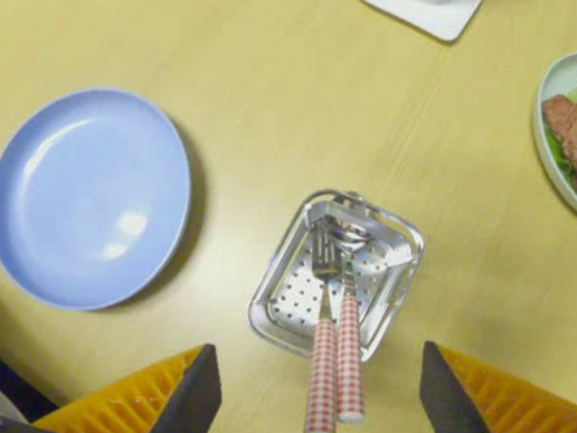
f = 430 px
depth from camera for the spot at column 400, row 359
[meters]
0.317 meters
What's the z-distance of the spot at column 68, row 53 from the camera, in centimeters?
39.9 centimeters
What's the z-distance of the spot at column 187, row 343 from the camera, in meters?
0.333 meters
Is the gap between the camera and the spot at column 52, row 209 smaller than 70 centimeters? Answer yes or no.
Yes
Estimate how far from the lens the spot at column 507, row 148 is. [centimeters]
34.4 centimeters
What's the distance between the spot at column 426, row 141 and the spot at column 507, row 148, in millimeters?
78 millimeters
